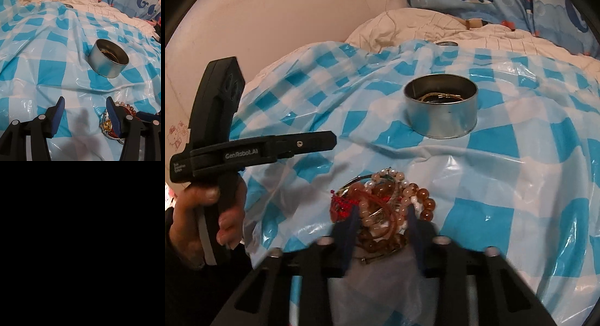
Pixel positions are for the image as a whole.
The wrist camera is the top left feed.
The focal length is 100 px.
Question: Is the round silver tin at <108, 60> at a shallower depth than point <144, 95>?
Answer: yep

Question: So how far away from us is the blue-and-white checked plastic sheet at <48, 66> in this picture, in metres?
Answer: Estimated at 0.186 m.

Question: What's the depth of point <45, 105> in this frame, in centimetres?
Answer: 15.6 cm or so.

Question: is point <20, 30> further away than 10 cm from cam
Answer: yep

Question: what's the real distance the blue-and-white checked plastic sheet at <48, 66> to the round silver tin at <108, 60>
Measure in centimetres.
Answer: It's about 12.5 cm.

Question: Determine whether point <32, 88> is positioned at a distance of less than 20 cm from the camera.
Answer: yep

